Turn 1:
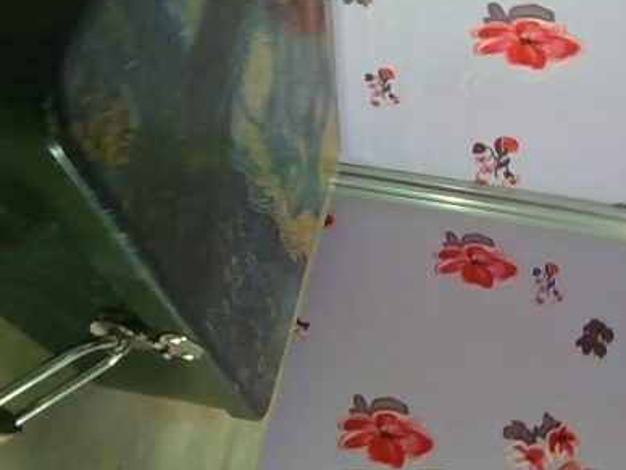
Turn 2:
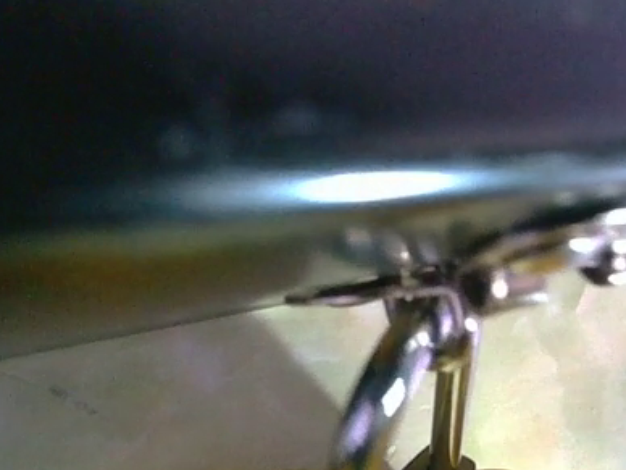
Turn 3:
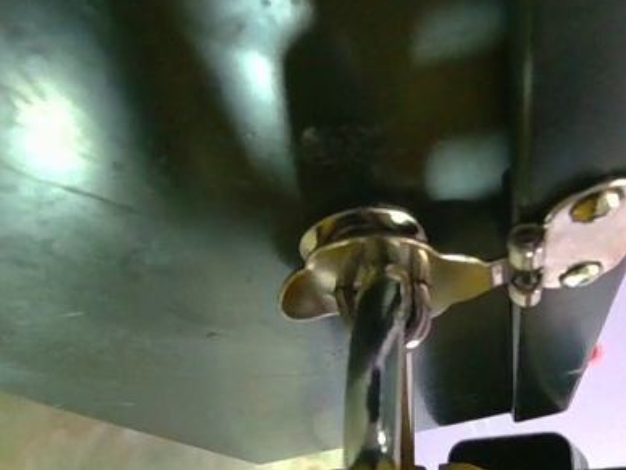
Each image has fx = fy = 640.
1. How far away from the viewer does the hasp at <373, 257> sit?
approx. 7.7 cm
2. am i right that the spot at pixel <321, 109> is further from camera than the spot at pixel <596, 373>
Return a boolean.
false
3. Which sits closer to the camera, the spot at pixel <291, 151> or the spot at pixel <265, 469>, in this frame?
the spot at pixel <291, 151>
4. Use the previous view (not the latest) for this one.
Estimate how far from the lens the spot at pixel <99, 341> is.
approx. 9.3 cm
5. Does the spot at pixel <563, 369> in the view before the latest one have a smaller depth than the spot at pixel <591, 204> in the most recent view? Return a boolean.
false
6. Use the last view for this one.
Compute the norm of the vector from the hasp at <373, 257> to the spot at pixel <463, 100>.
approx. 2.3 cm
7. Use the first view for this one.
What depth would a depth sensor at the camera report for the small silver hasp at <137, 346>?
approx. 22.6 cm
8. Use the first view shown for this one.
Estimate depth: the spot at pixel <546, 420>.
approx. 76.4 cm
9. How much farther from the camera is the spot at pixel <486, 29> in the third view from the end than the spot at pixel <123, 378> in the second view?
59.8 cm
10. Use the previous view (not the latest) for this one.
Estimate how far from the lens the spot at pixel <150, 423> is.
approx. 9.4 cm
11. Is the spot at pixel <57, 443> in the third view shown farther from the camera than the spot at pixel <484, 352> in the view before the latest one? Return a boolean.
true
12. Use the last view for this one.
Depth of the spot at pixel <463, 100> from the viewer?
approx. 6.3 cm
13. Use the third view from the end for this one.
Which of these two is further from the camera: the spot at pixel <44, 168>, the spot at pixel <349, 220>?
the spot at pixel <349, 220>
